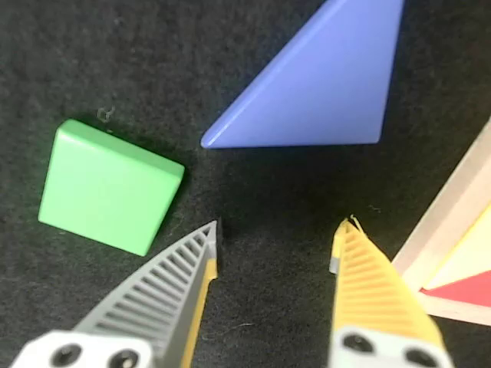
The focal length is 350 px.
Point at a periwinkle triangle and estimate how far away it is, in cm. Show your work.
Position in the image: (322, 85)
Opposite edges: (301, 28), (304, 145)
Size in pixels = √((304 - 301)² + (145 - 28)²) = 117 px
Actual size ≈ 2.9 cm
Distance from the camera = focal length · actual size / size in pixels = 350 · 2.9 / 117 = 8.7 cm
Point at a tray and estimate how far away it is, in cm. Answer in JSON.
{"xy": [453, 222], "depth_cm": 11.2}
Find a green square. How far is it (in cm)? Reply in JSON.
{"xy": [108, 186], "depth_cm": 10.2}
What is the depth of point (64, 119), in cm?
10.0
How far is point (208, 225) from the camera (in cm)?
11.2
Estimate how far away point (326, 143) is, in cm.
9.4
